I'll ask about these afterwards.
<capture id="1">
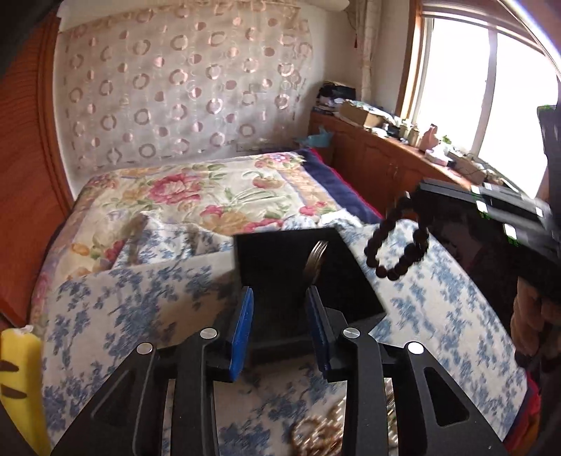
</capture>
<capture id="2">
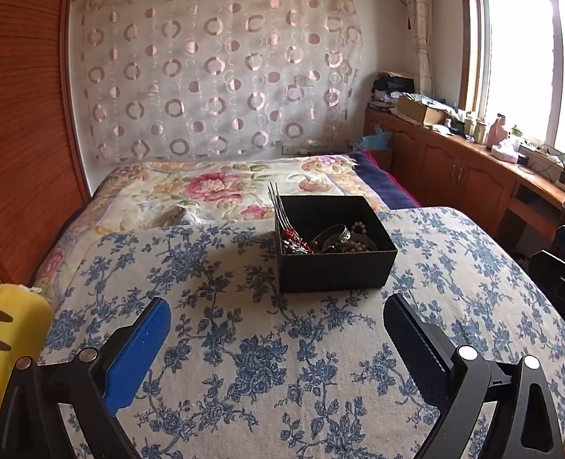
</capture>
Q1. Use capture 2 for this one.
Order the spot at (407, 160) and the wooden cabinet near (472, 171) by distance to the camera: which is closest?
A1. the wooden cabinet near (472, 171)

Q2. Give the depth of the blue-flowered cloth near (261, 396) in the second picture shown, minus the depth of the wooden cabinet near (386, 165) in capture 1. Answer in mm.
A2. -1133 millimetres

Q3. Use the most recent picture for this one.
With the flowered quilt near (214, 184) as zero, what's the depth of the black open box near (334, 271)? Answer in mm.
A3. -906 millimetres

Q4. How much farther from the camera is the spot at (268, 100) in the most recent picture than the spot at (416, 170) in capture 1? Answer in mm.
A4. 789 millimetres

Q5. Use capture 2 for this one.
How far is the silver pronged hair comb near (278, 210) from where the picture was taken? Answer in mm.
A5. 328 millimetres

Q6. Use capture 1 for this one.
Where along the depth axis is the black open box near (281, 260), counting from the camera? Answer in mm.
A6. 251 millimetres

